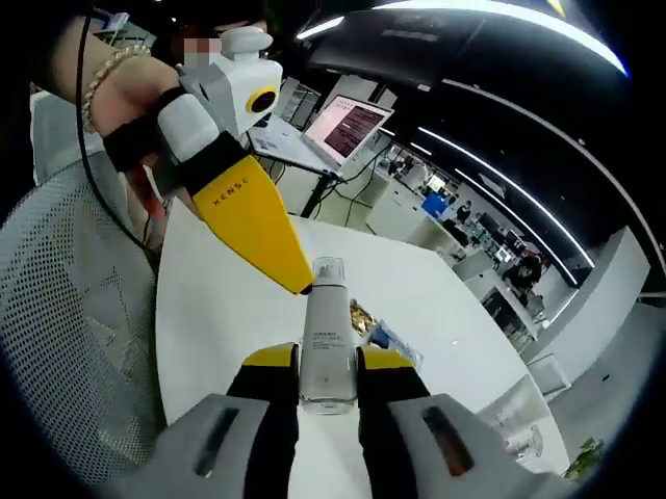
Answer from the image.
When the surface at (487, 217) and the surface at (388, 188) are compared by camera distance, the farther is the surface at (487, 217).
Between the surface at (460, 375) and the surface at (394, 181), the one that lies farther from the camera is the surface at (394, 181).
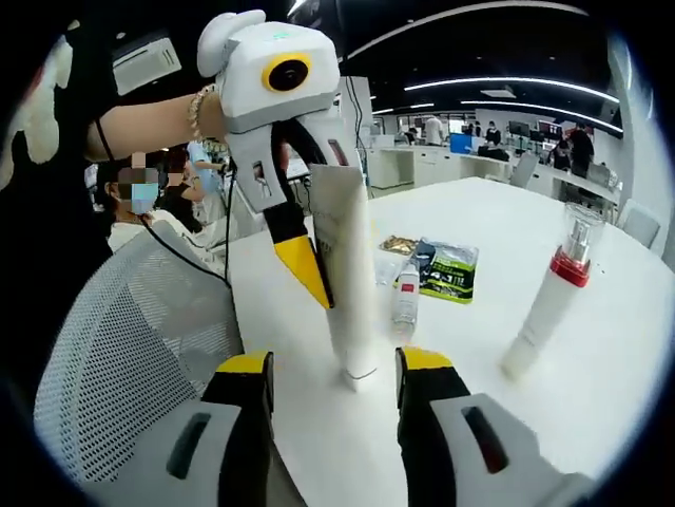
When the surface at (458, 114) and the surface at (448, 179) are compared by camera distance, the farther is the surface at (458, 114).
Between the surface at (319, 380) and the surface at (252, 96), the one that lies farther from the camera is the surface at (319, 380).
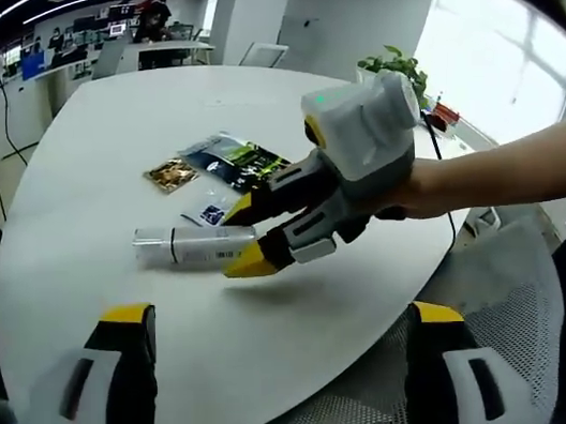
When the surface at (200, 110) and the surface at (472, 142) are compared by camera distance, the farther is the surface at (472, 142).
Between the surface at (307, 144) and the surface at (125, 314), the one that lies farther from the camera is the surface at (307, 144).
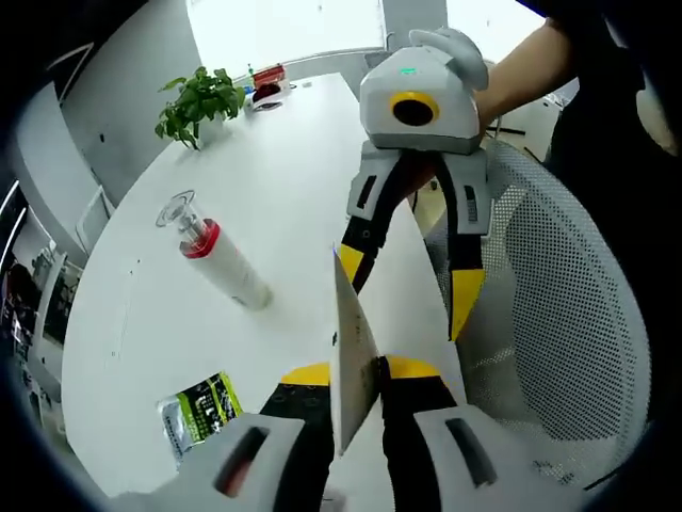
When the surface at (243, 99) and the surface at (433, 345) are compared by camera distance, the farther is the surface at (243, 99).
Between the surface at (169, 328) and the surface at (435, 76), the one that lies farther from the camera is the surface at (169, 328).
